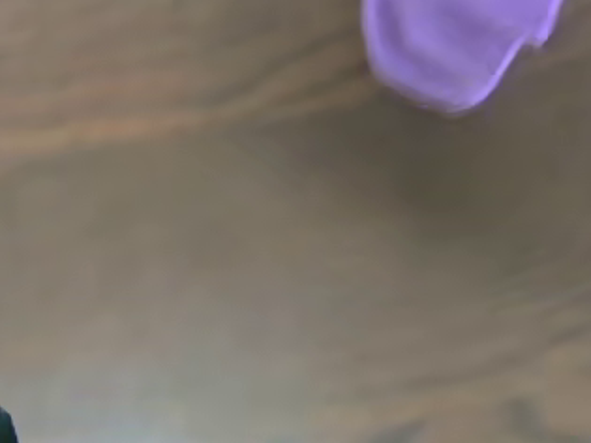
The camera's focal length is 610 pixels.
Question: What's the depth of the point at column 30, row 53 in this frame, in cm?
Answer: 36.4

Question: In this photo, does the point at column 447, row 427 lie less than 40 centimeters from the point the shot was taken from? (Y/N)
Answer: Y

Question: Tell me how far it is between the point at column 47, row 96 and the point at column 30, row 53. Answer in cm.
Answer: 3.1

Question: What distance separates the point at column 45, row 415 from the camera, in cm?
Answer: 31.3

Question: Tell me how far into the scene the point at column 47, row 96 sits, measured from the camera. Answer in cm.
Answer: 35.7

